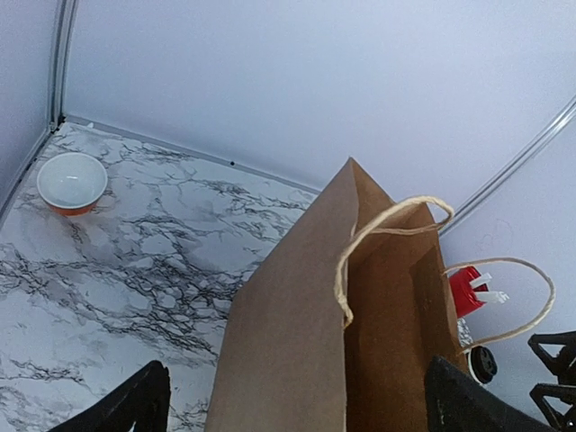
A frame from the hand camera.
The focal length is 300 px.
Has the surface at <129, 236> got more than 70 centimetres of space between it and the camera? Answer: nope
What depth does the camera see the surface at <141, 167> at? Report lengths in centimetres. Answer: It's about 53.5 centimetres away.
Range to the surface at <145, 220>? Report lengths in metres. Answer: 0.473 metres.
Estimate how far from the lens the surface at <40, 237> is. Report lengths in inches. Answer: Approximately 13.8 inches.
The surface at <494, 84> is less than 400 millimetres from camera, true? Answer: nope
